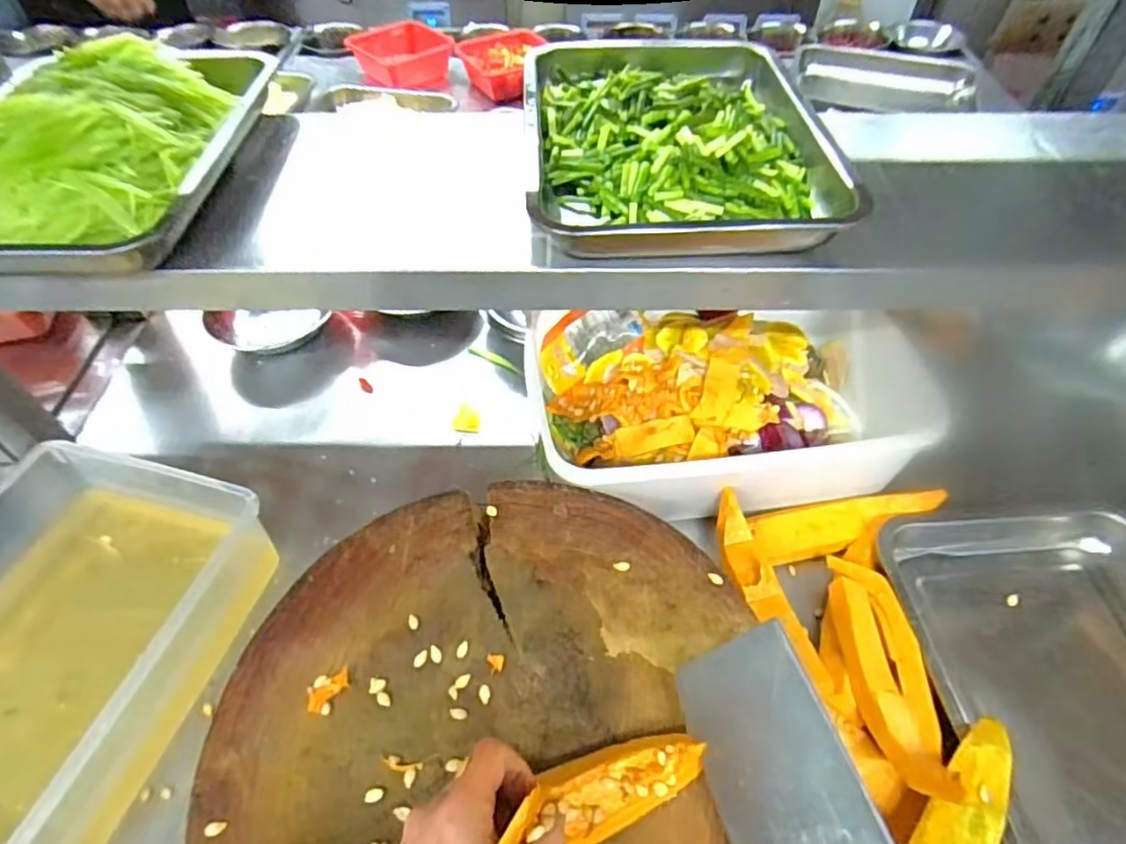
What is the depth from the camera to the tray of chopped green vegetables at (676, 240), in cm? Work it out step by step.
Edge pixels: (527, 206), (870, 199)
Physical size across the view: about 32.0 cm
Apparent size = sqrt((870 - 527)^2 + (206 - 199)^2) = 343 px
Focal length: about 630 px
Distance = focal length * physical size / apparent size = 630 * 32.0 / 343 = 58.8 cm
